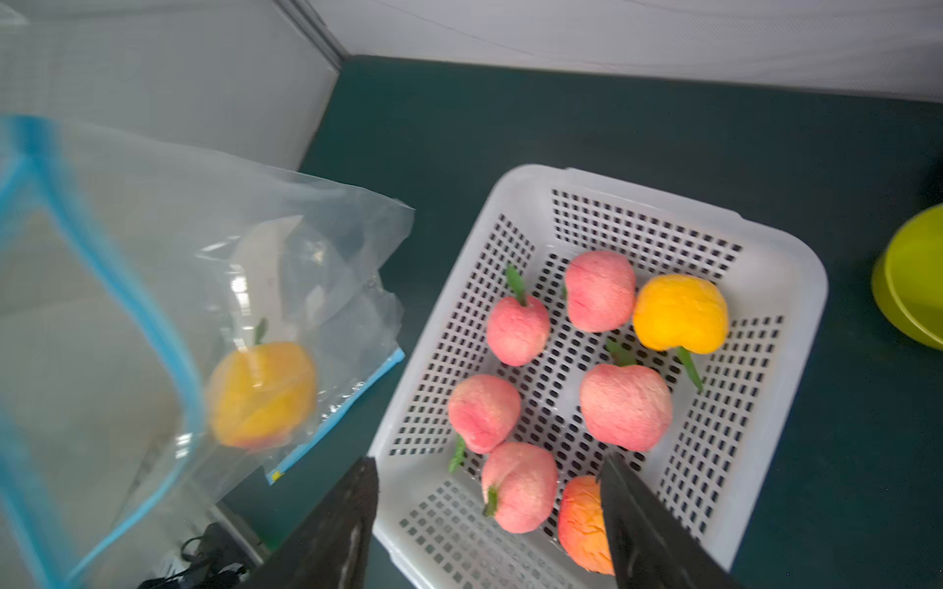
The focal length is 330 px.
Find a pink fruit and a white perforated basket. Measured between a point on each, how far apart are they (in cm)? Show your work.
Pink fruit: pixel (600, 277), depth ~ 30.0 cm
White perforated basket: pixel (551, 213), depth ~ 34.7 cm
Difference in the image plane ~ 7.2 cm
Depth difference = 34.7 - 30.0 = 4.7 cm
Distance = sqrt(difference in the image plane**2 + depth difference**2) = sqrt(7.2**2 + 4.7**2) = 8.6 cm
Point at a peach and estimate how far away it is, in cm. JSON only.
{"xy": [624, 393], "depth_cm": 27.3}
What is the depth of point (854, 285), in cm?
30.0
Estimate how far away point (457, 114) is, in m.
0.525
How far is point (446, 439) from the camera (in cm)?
37.7
